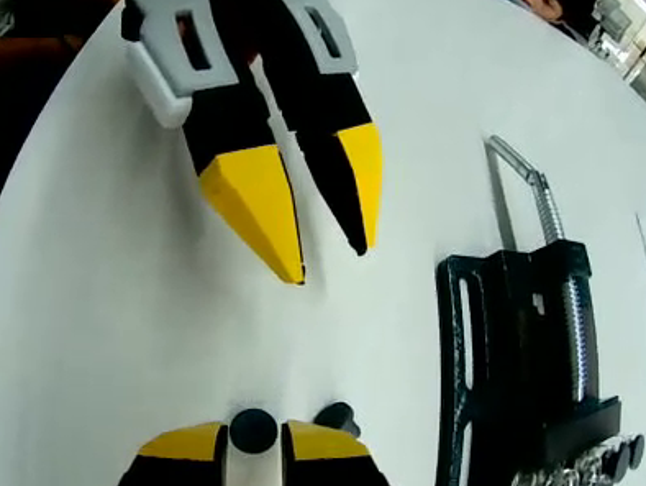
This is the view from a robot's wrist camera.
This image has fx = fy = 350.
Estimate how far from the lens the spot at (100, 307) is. Roughly 0.132 metres from the viewpoint.
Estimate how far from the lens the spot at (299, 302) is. Roughly 0.154 metres from the viewpoint.
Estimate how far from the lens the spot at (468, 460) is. Roughly 0.139 metres from the viewpoint.
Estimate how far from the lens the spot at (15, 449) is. Roughly 0.091 metres from the viewpoint.
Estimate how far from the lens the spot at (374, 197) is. Roughly 0.133 metres from the viewpoint.
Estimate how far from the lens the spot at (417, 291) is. Roughly 0.170 metres from the viewpoint.
